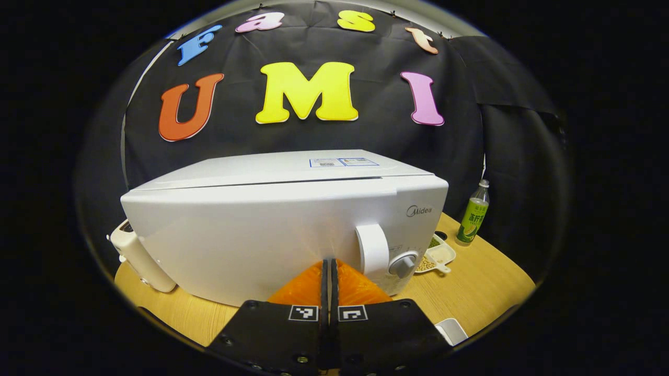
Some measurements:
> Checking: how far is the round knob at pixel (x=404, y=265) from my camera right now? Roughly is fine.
That's 0.16 m.
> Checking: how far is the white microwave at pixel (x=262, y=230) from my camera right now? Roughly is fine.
That's 0.12 m.
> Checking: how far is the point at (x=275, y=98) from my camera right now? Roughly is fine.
That's 0.45 m.
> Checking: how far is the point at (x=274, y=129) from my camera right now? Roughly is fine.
That's 0.49 m.
